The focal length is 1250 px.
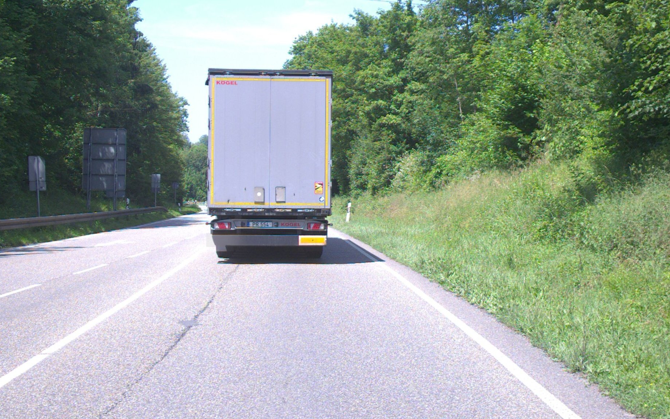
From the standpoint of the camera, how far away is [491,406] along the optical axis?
880 centimetres

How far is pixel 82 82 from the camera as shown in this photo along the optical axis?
57.8 meters

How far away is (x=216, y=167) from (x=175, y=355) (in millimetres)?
13617

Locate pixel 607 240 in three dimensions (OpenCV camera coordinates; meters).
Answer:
(4.42, 0.50, 20.38)

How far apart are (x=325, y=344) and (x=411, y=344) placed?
0.83m

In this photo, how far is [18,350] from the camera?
11.8 metres

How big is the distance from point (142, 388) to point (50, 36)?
152 ft

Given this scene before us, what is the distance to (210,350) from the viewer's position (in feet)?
38.2

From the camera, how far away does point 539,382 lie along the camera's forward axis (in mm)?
9900

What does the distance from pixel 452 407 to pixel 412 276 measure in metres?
13.3

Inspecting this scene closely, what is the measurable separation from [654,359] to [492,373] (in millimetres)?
1392

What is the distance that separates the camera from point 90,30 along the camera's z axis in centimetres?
6010

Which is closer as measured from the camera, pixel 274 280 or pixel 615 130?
pixel 274 280

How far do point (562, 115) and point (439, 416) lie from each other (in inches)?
1133

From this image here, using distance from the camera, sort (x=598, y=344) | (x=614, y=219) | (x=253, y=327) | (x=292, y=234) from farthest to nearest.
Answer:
1. (x=292, y=234)
2. (x=614, y=219)
3. (x=253, y=327)
4. (x=598, y=344)

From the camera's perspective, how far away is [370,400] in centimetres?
897

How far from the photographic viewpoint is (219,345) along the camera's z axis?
12.0 metres

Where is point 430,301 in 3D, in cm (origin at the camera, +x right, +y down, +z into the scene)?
(129, 123, 1686)

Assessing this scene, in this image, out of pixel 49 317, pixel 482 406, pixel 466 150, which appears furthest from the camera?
pixel 466 150

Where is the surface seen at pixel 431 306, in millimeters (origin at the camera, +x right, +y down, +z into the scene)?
(1253, 1243, 16284)

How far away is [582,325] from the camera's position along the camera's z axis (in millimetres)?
12832

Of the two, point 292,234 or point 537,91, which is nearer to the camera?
point 292,234
